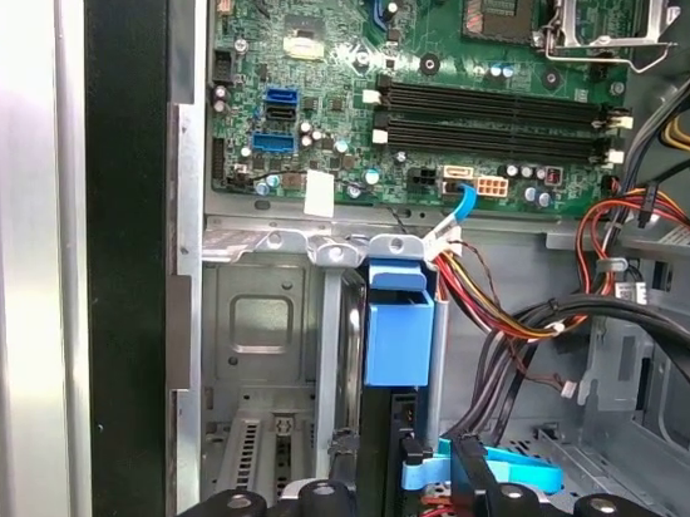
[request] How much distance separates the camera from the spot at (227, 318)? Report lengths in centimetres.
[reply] 30.5 cm
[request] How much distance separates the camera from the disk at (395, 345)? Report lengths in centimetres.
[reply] 15.5 cm
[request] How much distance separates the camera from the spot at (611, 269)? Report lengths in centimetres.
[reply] 28.0 cm
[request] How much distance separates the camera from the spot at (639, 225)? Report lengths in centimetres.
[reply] 27.7 cm
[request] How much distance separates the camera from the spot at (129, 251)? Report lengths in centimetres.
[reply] 12.8 cm
